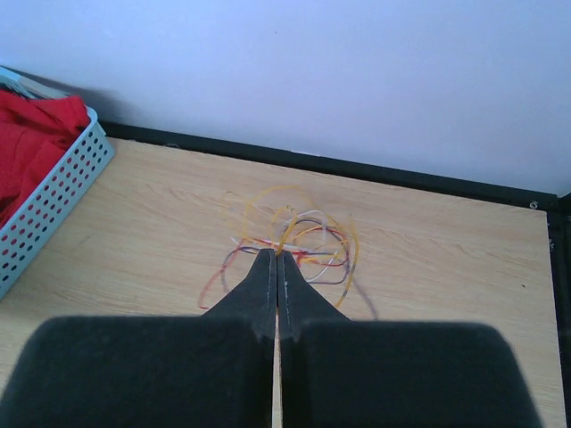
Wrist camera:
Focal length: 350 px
From the viewpoint of this photo, point (321, 102) is 44.3 centimetres away.
Of point (285, 288) and point (37, 121), the more remote from the camera is point (37, 121).
The direct distance between point (37, 121) and point (204, 293) works out to 35.4 centimetres.
Point (389, 160) lies at roughly 52.6 centimetres from the camera.
Point (207, 193) lies at roughly 51.1 centimetres from the camera.
The depth at point (204, 293) is 45.4 centimetres.
